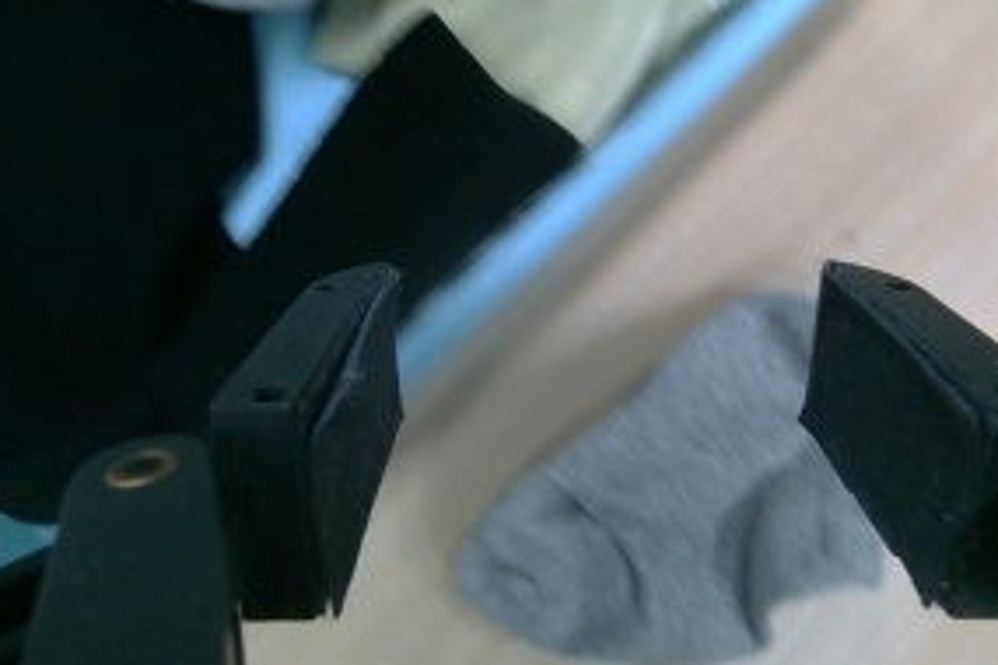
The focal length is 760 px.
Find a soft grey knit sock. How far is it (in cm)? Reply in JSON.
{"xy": [688, 523], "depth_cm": 19.1}
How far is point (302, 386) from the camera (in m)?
0.07
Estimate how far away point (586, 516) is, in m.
0.18
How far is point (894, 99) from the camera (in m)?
0.23
